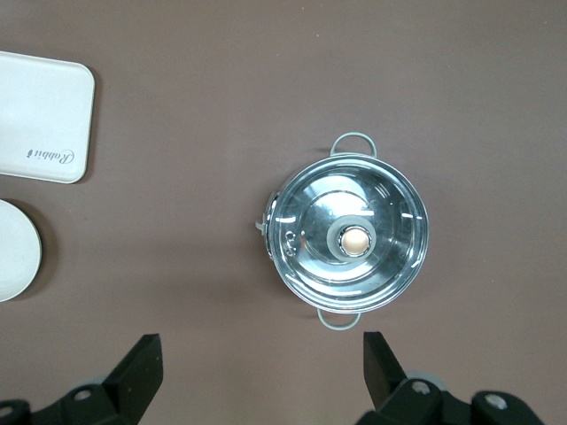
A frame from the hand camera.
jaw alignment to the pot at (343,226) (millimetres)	right by 94, up by 6
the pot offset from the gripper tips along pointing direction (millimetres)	319
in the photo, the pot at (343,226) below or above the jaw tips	above
